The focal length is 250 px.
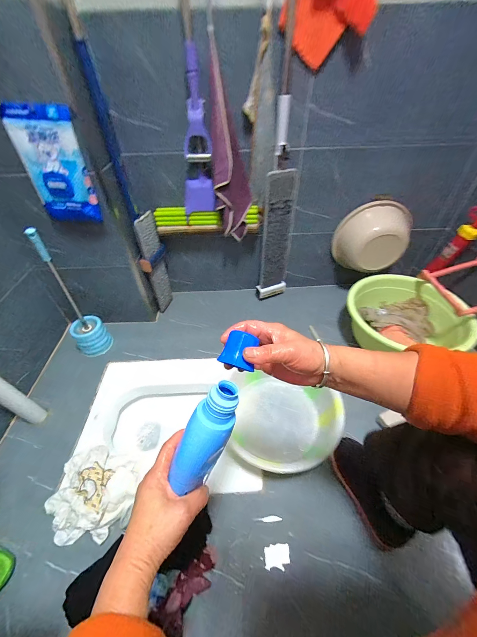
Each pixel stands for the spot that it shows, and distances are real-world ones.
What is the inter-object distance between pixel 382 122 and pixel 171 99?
2.168ft

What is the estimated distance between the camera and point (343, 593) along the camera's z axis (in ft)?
1.761

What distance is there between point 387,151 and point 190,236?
0.782m

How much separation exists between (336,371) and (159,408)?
2.963 feet

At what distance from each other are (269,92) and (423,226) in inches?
32.66

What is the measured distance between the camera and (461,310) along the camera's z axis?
80.7cm

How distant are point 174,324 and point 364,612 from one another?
0.983 m

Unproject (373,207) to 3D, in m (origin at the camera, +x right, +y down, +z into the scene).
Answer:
(0.510, -0.420, 0.949)

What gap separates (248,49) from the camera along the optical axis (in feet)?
2.163

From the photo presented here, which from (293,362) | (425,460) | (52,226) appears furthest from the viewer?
(52,226)

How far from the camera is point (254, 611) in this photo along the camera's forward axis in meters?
0.512

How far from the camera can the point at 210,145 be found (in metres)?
0.781

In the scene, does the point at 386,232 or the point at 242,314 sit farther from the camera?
the point at 242,314

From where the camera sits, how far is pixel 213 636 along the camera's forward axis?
0.477m

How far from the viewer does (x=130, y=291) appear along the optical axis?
100.7 cm

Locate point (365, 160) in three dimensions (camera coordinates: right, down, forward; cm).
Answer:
(46.4, -57.9, 91.7)

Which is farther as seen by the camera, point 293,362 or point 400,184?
point 400,184

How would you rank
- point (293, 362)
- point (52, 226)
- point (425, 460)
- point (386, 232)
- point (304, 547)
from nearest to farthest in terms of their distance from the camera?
1. point (293, 362)
2. point (425, 460)
3. point (304, 547)
4. point (52, 226)
5. point (386, 232)

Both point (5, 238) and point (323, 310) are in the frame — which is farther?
point (323, 310)

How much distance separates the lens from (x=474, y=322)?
2.795 ft

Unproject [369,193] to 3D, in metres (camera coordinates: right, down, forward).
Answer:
(0.537, -0.511, 1.028)

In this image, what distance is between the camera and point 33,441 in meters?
0.757

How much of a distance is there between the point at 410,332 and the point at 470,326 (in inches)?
8.00
